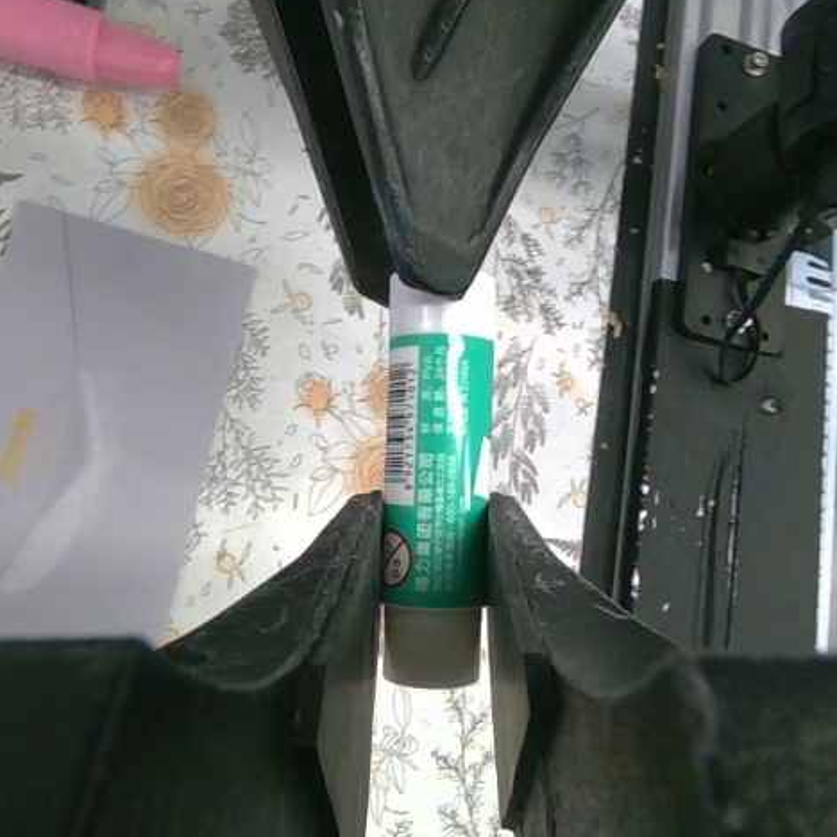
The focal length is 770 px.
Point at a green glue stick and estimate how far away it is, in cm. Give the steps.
Position in the image: (439, 328)
Edge pixels: (430, 688), (442, 300)
Size in the image = √((442 - 430)² + (688 - 300)²) = 388 px
Real size ≈ 6.7 cm
Depth = focal length × real size / size in the image = 770 × 6.7 / 388 = 13.3 cm
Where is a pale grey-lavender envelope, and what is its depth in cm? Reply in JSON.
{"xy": [43, 555], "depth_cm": 33.4}
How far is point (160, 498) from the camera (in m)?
0.352
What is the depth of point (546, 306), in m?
0.426
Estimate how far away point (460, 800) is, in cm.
37.0
